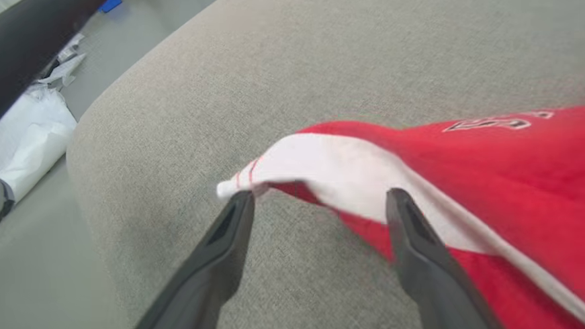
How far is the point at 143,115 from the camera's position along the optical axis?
356 mm

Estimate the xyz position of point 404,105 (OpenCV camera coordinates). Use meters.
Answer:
(0.069, -0.037, 0.200)

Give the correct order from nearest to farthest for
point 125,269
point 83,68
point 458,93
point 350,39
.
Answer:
point 458,93 < point 125,269 < point 350,39 < point 83,68

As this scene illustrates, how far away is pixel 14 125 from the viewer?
120.2 cm

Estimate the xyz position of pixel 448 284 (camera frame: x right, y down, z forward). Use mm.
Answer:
(34, 26, 69)

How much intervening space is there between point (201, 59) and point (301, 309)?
1.016 ft

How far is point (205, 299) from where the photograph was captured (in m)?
0.074

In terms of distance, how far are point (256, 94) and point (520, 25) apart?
0.199 m

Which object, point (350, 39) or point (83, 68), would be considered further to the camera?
point (83, 68)

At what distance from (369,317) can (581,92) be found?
15.0cm

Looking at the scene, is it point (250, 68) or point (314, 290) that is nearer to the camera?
point (314, 290)

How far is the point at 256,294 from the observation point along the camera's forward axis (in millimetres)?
176

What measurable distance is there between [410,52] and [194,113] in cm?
19.6

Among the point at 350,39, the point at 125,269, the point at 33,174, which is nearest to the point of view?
the point at 125,269

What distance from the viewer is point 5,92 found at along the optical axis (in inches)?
4.44

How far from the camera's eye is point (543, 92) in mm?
161

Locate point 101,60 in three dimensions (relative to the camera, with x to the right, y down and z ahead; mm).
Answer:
(-785, -428, 1418)

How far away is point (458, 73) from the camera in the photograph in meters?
0.196

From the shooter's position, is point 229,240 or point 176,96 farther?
point 176,96

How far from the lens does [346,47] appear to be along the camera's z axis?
0.273 metres

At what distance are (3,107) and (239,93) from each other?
7.79 inches

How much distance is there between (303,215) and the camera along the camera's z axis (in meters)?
0.185

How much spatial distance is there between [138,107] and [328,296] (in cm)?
31.3
